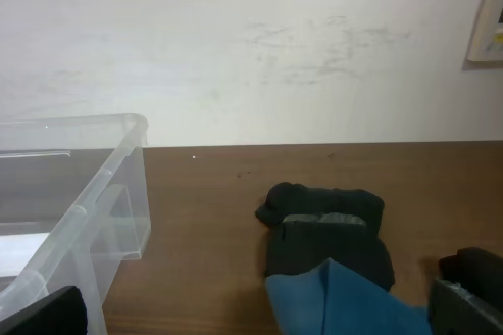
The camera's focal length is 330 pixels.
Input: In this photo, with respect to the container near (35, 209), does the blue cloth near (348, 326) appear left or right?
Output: right
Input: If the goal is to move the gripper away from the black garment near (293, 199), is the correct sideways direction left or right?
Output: left
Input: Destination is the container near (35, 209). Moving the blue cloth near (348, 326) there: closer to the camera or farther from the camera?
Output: farther
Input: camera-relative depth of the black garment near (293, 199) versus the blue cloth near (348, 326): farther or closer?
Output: farther
